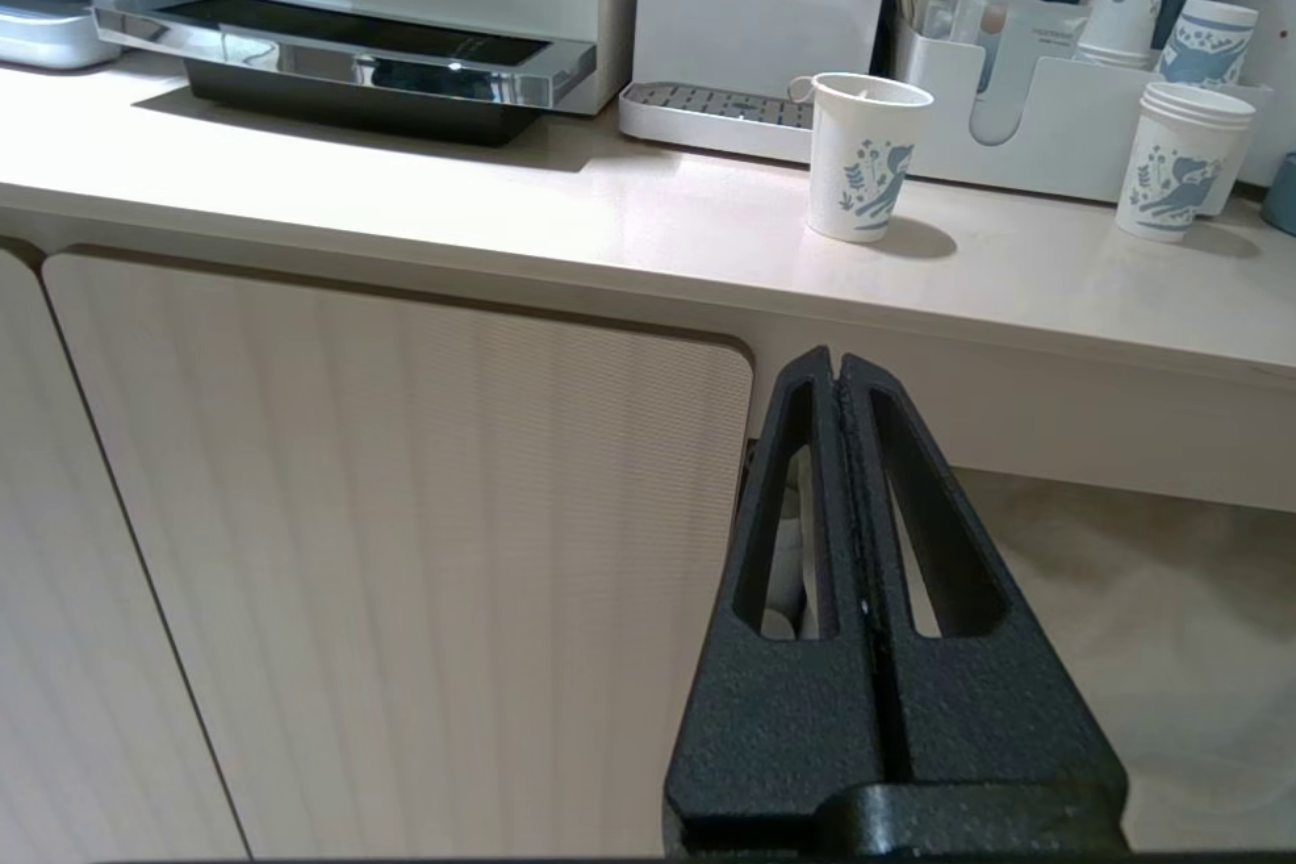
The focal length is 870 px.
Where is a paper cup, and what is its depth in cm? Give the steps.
Pixel: (1202, 59)
Edge pixels: (1171, 32), (1243, 55)
Apparent size = sqrt((1243 - 1171)^2 + (55 - 32)^2) = 76 px
Actual size: about 5.6 cm
Depth = focal length * actual size / apparent size = 870 * 5.6 / 76 = 64.1 cm
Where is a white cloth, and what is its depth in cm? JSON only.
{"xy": [1295, 651], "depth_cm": 76.2}
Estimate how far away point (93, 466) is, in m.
0.560
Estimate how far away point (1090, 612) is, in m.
0.774
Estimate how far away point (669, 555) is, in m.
0.580
